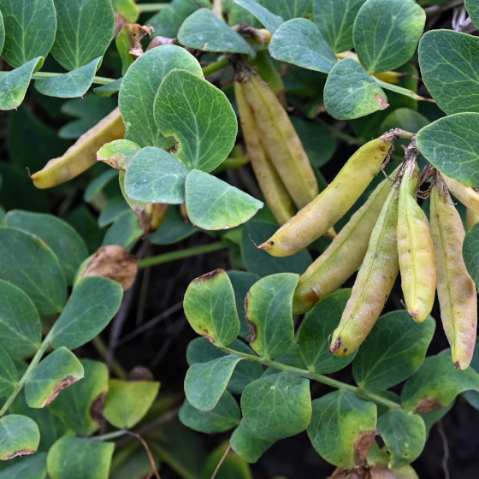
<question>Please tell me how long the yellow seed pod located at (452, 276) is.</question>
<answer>Approx. 0.047 meters</answer>
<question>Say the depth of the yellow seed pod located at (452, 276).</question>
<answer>Approx. 0.259 meters</answer>
